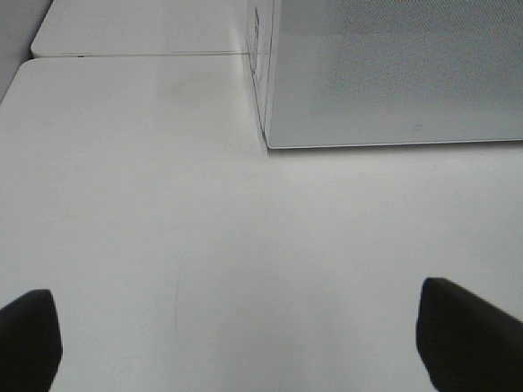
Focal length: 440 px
The microwave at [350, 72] lies ahead of the gripper tips, along the gripper axis, by 14.9in.
For alignment with the microwave, the direction of travel is right.
In the gripper frame, the vertical correction needed to align with the microwave is 1.1in up.
